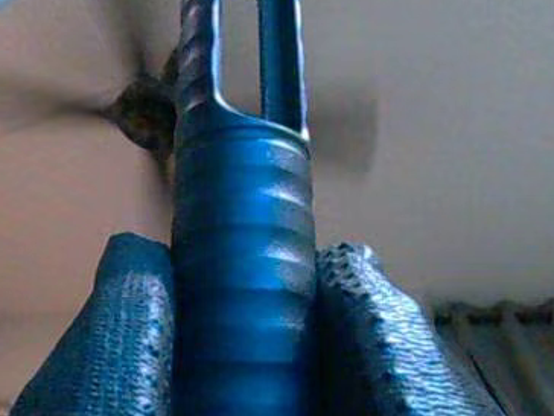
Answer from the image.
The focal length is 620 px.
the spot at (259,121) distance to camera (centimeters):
10
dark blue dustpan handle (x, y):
(241,253)
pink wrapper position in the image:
no pink wrapper in view
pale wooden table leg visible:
no
